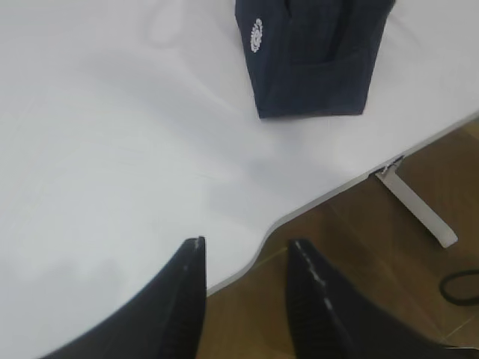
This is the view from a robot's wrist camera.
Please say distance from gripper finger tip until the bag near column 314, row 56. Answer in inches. 11.1 in
